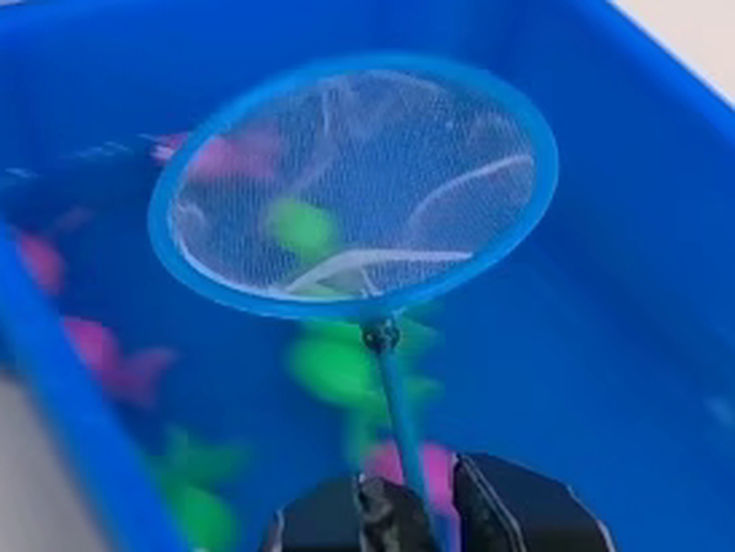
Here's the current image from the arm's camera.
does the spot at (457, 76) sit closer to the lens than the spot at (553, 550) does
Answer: no
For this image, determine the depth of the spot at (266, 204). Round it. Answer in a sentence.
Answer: The range from the camera to the spot at (266, 204) is 8in.
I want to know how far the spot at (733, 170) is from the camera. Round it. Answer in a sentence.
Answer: The distance from the camera to the spot at (733, 170) is 10in.
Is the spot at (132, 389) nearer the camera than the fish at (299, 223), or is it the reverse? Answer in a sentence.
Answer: Of the spot at (132, 389) and the fish at (299, 223), the camera is closer to the fish at (299, 223).
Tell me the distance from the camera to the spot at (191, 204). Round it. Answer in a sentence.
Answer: The camera sees the spot at (191, 204) at a depth of 8in.
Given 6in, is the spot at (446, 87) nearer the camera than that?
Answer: no
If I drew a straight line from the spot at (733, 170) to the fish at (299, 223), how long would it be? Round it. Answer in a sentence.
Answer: distance from the spot at (733, 170) to the fish at (299, 223) is roughly 5in
